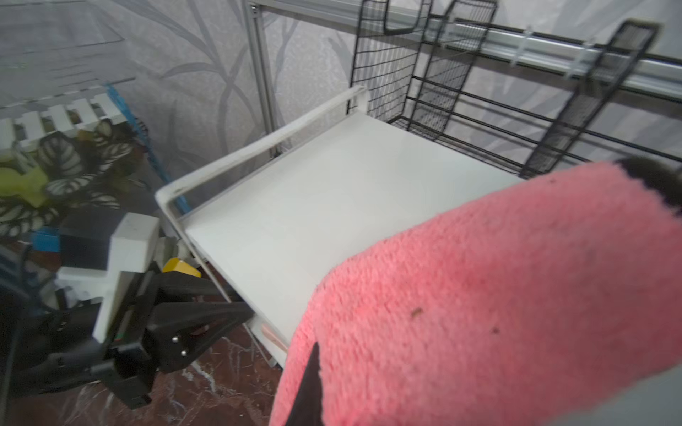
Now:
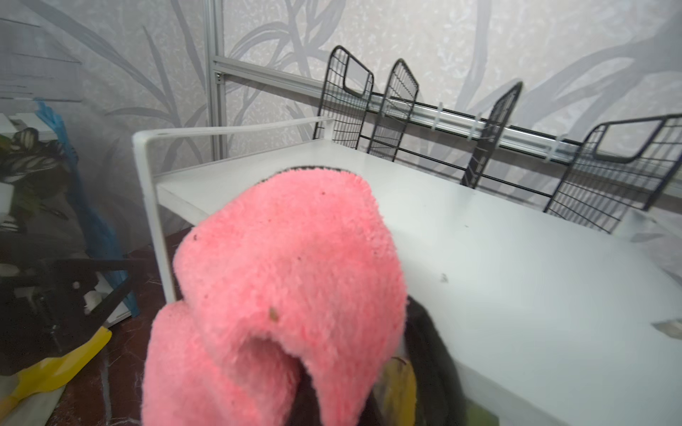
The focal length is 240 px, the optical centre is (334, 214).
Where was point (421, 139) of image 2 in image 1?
[496, 73]
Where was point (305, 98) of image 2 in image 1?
[347, 28]
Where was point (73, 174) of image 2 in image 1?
[147, 147]
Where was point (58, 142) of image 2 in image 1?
[128, 123]
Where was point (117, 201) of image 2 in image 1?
[188, 157]
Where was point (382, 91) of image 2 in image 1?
[444, 11]
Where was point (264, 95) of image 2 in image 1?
[303, 26]
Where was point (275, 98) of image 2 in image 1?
[315, 28]
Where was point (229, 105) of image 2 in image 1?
[269, 42]
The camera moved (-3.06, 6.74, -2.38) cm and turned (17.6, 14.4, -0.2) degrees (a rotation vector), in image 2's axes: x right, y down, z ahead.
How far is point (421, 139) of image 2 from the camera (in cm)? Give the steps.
Match in image 1: (496, 73)
Lens distortion: small, but non-square pixels can throw off triangulation
Depth ≈ 46.7 cm
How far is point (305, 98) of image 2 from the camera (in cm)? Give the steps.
Match in image 1: (347, 28)
Lens distortion: small, but non-square pixels can throw off triangulation
Depth ≈ 55.5 cm
